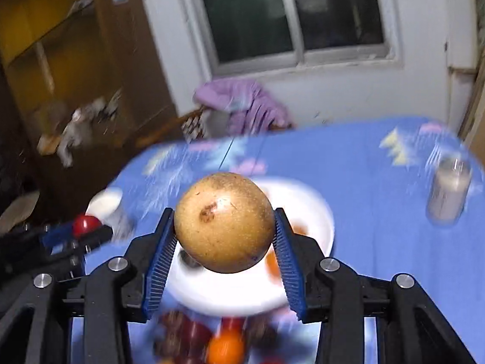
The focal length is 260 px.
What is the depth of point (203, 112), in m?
1.327
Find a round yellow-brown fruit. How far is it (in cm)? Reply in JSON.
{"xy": [224, 222], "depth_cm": 9.7}
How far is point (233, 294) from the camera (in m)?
0.301
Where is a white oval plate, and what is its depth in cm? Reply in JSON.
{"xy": [250, 291], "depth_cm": 29.9}
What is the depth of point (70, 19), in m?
1.176
